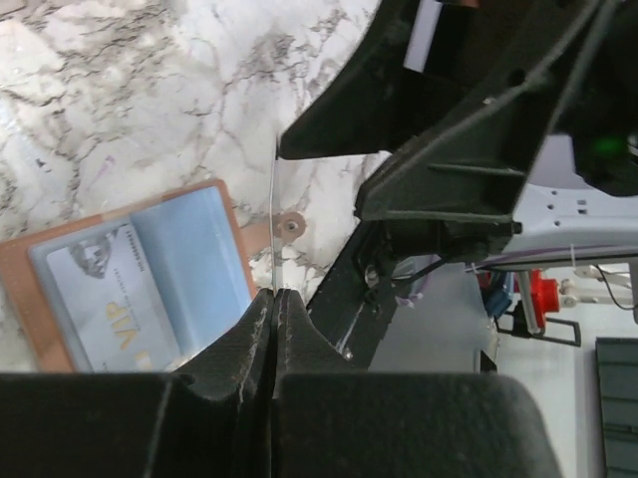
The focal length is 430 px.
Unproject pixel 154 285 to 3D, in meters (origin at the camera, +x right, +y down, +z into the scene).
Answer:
(-0.098, 0.027, 0.251)

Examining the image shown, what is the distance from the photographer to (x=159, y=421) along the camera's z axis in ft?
0.102

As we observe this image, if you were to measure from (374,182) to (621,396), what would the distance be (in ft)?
9.015

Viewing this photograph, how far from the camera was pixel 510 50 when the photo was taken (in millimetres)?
179

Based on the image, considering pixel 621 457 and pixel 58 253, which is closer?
pixel 58 253

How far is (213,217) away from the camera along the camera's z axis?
0.994 ft

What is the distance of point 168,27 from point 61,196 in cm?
14.9

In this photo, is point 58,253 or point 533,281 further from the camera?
point 533,281

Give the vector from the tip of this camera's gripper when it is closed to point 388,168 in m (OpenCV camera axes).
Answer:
(0.042, -0.050, 0.031)

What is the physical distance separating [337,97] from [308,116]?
18mm

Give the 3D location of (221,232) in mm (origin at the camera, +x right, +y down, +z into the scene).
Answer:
(-70, -5, 309)

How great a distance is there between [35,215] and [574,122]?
0.983 ft

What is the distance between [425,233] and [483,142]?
319 millimetres

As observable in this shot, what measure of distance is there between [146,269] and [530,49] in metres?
0.220

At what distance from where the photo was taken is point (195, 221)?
0.947 ft

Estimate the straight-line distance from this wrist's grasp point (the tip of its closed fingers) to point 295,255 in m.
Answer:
0.244

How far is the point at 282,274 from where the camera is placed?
0.373 m

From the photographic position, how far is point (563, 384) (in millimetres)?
2465

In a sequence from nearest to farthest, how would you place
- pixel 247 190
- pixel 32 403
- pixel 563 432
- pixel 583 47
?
pixel 32 403, pixel 583 47, pixel 247 190, pixel 563 432

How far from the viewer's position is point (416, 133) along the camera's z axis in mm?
250

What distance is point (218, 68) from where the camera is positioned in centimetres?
33.2

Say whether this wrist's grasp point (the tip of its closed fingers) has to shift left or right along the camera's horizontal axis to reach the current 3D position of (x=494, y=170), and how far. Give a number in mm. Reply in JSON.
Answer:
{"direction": "right", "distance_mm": 93}

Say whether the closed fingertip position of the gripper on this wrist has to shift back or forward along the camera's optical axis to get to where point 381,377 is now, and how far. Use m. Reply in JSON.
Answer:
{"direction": "back", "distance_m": 0.114}

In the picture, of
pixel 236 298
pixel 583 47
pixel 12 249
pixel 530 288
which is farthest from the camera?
pixel 530 288

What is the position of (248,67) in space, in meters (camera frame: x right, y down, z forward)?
(-0.060, -0.146, 0.364)

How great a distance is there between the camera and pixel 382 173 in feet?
0.589

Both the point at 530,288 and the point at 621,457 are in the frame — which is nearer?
the point at 530,288
